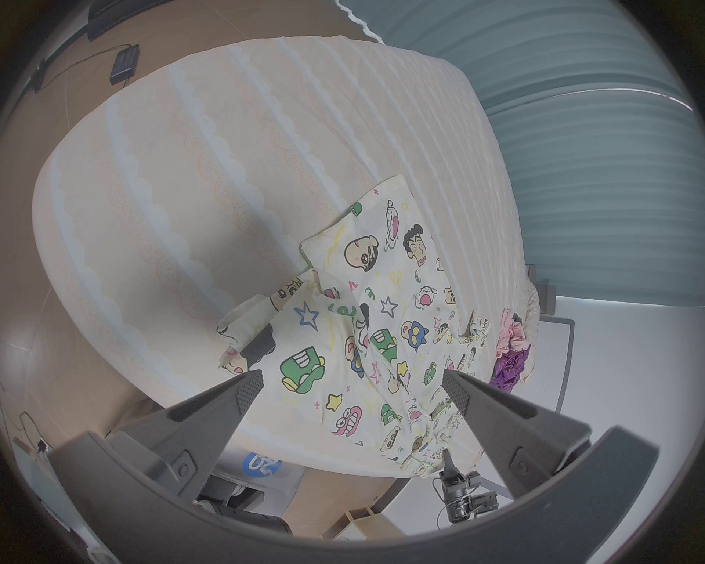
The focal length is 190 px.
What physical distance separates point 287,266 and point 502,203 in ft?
2.98

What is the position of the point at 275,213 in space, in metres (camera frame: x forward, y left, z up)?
(0.164, 0.071, 0.063)

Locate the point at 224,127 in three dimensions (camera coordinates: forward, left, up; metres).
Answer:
(0.126, 0.120, 0.144)

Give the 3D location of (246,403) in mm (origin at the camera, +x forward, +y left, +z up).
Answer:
(74, 50, -58)

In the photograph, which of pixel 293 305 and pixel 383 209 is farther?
pixel 383 209

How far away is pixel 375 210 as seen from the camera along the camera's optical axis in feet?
0.74

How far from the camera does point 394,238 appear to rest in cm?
24.9

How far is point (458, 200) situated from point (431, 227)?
0.16 m

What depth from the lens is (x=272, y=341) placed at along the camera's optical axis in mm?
143

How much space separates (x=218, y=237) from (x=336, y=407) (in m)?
0.21

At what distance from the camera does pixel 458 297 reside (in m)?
0.39

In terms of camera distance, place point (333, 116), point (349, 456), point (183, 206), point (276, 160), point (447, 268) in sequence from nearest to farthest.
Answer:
point (183, 206)
point (276, 160)
point (333, 116)
point (349, 456)
point (447, 268)

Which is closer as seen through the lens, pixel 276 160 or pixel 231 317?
pixel 231 317

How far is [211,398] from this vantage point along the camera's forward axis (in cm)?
5.2

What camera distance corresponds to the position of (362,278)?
0.21 metres

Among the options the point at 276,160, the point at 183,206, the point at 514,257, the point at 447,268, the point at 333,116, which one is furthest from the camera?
the point at 514,257

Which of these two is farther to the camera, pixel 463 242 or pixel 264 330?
pixel 463 242

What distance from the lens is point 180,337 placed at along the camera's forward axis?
11.6cm

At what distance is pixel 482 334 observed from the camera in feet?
1.55

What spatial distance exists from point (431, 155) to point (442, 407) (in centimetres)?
56.0

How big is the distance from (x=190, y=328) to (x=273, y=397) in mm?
97

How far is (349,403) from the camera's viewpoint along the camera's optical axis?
0.662 feet

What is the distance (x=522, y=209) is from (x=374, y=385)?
5.727 feet
